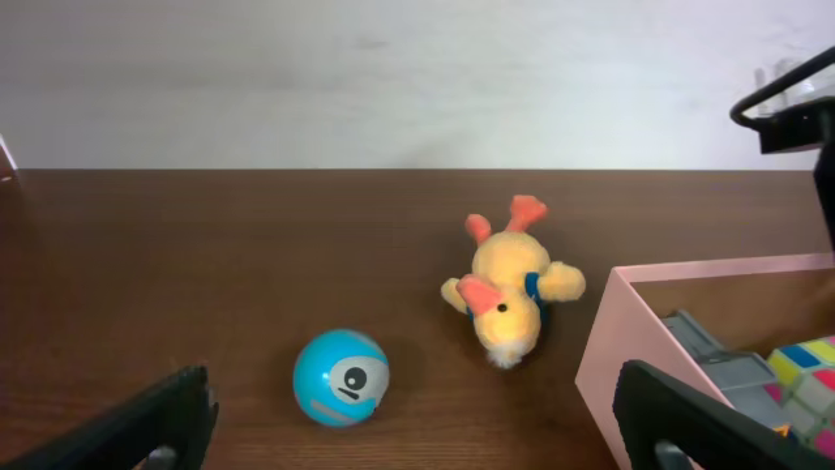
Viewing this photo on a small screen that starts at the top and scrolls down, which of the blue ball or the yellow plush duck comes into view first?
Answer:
The yellow plush duck
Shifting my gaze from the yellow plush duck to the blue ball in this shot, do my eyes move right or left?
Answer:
Left
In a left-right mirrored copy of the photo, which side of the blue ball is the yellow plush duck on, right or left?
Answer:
Left
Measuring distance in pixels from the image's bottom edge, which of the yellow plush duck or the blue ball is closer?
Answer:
The blue ball
